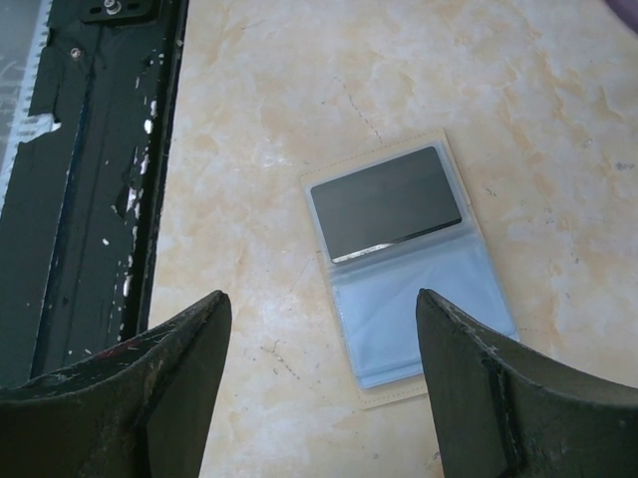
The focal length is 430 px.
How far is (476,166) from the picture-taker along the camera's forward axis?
27.7cm

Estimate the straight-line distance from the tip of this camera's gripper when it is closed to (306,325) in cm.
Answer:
13.0

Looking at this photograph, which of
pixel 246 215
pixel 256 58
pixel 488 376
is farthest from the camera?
pixel 256 58

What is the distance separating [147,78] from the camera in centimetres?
35.2

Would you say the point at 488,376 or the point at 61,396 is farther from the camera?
the point at 488,376

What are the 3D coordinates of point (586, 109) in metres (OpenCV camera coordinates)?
(0.174, -0.084, 0.271)

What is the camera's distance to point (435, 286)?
25.6 centimetres

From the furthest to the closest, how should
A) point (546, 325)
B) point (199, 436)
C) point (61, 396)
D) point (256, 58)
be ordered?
point (256, 58)
point (546, 325)
point (199, 436)
point (61, 396)

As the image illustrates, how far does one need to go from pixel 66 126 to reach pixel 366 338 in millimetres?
291

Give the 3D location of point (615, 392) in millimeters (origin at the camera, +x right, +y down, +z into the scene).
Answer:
(49, 25, 68)

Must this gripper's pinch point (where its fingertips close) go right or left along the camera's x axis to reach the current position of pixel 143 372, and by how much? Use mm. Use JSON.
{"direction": "left", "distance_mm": 34}

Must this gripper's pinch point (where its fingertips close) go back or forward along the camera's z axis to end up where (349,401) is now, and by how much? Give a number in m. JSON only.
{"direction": "forward", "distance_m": 0.108}

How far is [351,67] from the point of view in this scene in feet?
1.04

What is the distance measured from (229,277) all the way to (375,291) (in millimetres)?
100

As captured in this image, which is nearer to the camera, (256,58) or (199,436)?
(199,436)

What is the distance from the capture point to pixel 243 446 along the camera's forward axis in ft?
0.86

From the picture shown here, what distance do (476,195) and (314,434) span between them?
179 millimetres

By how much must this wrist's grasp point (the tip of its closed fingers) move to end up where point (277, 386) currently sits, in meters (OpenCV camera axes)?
(-0.027, 0.071, 0.119)

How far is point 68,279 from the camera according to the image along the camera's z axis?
1.039 ft

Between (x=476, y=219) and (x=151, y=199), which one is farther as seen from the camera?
(x=151, y=199)

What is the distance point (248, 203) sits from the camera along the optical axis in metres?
0.31

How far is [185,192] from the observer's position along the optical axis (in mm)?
319

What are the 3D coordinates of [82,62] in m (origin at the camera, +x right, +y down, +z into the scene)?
(-0.198, -0.148, 0.366)

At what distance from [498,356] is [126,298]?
0.28m

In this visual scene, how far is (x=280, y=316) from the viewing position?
280 millimetres

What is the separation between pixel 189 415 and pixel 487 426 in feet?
0.23

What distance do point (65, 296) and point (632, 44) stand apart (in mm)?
427
